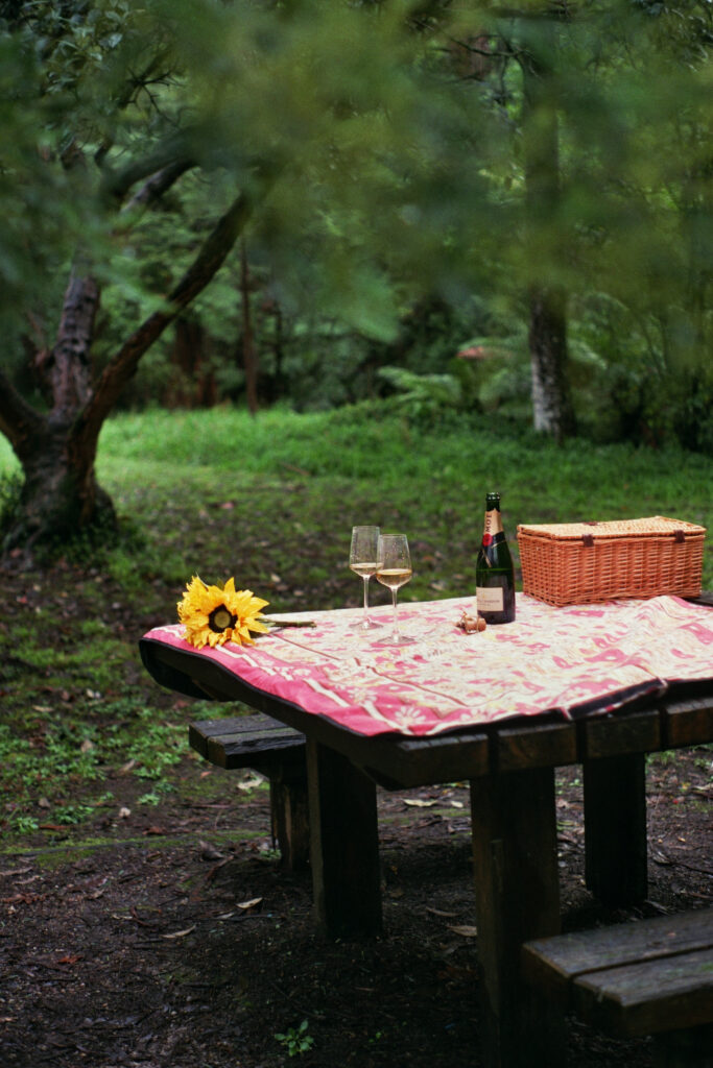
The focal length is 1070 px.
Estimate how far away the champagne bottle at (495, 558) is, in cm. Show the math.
Edges: (490, 493), (496, 624)
Physical span ≈ 37.2 cm
Apparent span = √((496 − 490)² + (624 − 493)²) = 131 px
Distance from the camera = focal length × physical span / apparent span = 1070 × 37.2 / 131 = 303.8 cm
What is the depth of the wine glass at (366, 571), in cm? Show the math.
Edges: (365, 525), (364, 629)
Physical span ≈ 28.4 cm
Apparent span = √((365 − 364)² + (629 − 525)²) = 104 px
Distance from the camera = focal length × physical span / apparent span = 1070 × 28.4 / 104 = 292.2 cm
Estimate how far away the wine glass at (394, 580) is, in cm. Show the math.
Edges: (393, 534), (395, 645)
Physical span ≈ 29.5 cm
Apparent span = √((395 − 393)² + (645 − 534)²) = 111 px
Distance from the camera = focal length × physical span / apparent span = 1070 × 29.5 / 111 = 284.4 cm
